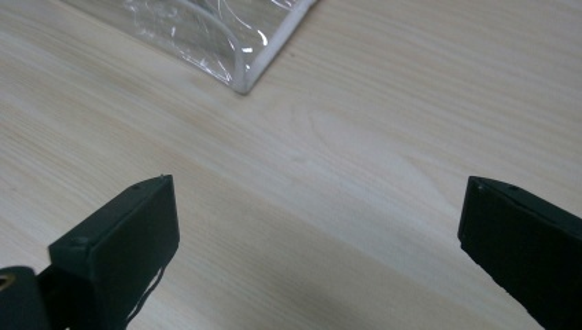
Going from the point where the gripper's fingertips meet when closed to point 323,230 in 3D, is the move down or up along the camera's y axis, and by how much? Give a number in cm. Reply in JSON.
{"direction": "down", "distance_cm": 2.8}

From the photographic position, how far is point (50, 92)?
20.6cm

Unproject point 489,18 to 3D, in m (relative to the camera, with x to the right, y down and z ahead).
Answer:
(0.172, -0.127, 0.255)

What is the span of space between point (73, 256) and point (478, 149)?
0.220 m

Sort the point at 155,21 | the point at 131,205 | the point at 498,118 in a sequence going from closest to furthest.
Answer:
the point at 131,205 < the point at 498,118 < the point at 155,21

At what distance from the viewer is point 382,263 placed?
163 mm

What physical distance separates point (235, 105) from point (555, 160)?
21.7 centimetres

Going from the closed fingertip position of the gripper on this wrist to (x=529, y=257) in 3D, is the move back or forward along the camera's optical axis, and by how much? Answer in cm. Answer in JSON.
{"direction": "back", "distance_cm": 4.2}

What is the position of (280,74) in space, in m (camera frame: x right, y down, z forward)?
(-0.007, -0.067, 0.219)

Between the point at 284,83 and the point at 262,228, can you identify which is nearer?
the point at 262,228

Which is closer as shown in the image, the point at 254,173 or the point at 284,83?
the point at 254,173

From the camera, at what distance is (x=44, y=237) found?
16.4 cm

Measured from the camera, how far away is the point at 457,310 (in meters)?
0.154

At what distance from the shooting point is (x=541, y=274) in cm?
6.8

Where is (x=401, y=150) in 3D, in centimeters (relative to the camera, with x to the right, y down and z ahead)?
(7.3, -1.0, 19.4)

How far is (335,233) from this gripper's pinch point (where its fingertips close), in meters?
0.067

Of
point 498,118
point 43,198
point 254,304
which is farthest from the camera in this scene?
point 498,118

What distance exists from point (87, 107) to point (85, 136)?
0.024 m

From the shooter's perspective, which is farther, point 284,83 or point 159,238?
point 284,83

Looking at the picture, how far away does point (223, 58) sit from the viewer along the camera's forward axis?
0.734 feet

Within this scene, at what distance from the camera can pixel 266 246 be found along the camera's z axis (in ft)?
0.541

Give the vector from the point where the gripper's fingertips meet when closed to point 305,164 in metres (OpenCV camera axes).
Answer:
(0.001, -0.009, 0.075)

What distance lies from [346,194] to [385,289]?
5.6cm

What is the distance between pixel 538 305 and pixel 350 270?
0.098m

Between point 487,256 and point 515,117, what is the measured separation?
0.175 m

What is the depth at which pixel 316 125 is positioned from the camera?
20.0cm

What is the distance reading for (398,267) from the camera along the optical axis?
0.532 feet
